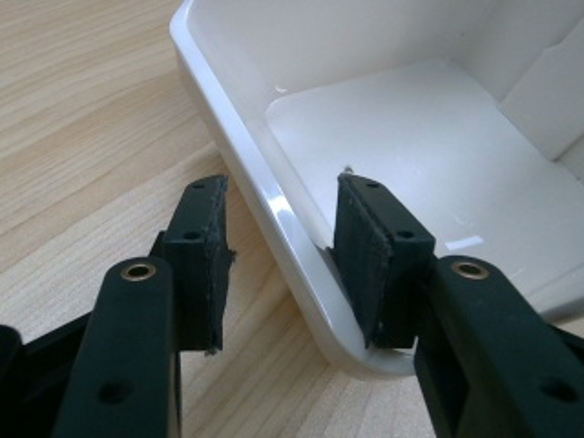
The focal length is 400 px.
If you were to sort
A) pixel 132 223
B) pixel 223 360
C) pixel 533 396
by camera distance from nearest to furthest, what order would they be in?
1. pixel 533 396
2. pixel 223 360
3. pixel 132 223

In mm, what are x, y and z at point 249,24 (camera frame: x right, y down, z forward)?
(-18, -82, 165)

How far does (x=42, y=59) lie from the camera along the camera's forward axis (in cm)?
19.2

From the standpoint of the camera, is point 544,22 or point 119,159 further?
point 544,22

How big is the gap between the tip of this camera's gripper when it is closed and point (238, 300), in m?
0.050

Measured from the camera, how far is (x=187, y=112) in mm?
188

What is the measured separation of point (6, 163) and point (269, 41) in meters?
0.125

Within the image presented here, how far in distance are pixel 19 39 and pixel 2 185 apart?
0.323 feet

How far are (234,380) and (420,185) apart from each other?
0.383 feet

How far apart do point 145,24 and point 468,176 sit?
0.191 m

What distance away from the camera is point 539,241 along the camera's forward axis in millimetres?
177

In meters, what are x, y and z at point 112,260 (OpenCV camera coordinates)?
(-0.067, 0.015, 0.142)

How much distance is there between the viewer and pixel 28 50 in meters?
0.193

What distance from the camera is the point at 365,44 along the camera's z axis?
0.200 m

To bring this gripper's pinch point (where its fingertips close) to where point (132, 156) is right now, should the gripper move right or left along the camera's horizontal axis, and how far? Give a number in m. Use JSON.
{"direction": "left", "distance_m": 0.065}

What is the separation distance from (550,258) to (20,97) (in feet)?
0.810

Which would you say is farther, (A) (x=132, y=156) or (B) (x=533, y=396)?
(A) (x=132, y=156)

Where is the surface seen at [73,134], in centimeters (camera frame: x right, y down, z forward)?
(-9.8, -3.8, 17.0)

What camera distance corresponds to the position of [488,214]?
0.182 meters

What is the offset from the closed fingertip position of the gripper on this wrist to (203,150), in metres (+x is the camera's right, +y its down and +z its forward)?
(-0.035, -0.027, 0.069)

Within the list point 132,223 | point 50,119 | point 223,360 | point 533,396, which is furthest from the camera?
point 50,119

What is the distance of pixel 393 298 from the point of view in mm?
84

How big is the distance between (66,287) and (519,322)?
0.134 m

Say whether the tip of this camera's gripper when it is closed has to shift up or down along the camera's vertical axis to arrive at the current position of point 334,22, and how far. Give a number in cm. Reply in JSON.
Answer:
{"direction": "up", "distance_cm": 8.5}

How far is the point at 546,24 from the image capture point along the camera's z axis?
19.1cm

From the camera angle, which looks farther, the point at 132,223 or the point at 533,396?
the point at 132,223

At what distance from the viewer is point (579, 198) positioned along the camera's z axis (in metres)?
0.191
